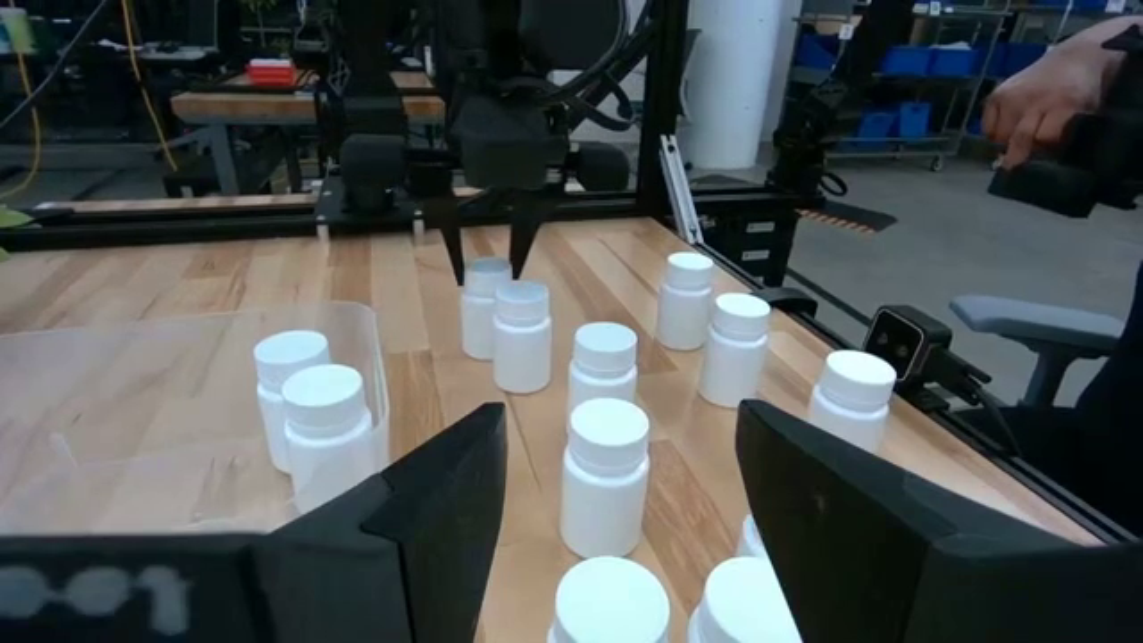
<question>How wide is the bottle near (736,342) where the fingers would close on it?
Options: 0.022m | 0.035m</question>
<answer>0.035m</answer>
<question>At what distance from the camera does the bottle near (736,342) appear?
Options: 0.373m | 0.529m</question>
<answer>0.373m</answer>
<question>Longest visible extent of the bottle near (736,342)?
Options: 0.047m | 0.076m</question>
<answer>0.076m</answer>
